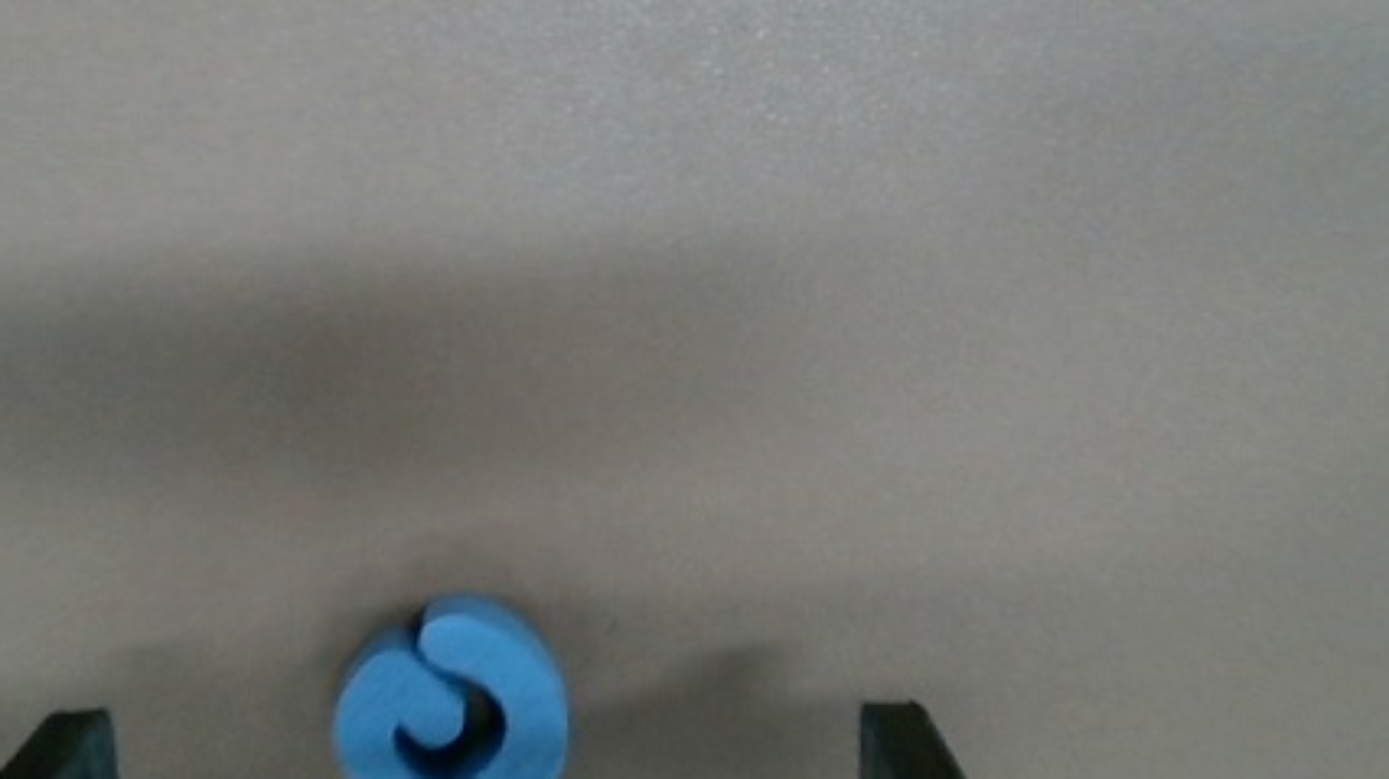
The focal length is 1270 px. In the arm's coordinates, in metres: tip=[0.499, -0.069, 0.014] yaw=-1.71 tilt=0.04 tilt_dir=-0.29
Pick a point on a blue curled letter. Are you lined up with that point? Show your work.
Blue curled letter: pixel (451, 718)
Where the gripper would land: (494, 701)
Gap right in the picture ≈ -0.007 m
Gap up in the picture ≈ -0.004 m
Picture right, in the arm's axes = (cos(yaw), sin(yaw)) = (cos(-1.71), sin(-1.71)) = (-0.139, -0.990)
Picture up, in the arm's axes = (-sin(yaw), cos(yaw)) = (0.990, -0.139)
Move = gap right * picture right + gap up * picture up = -0.007 * (-0.139, -0.990) + (-0.004) * (0.990, -0.139) = (-0.003, 0.007) m
New position = tip + move = (0.499, -0.069) + (-0.003, 0.007) = (0.496, -0.062) m
Length of the move = sqrt((-0.003)^2 + 0.007^2) = 0.008 m
Lined up (within 0.02 m)? 0.008 < 0.02, so yes
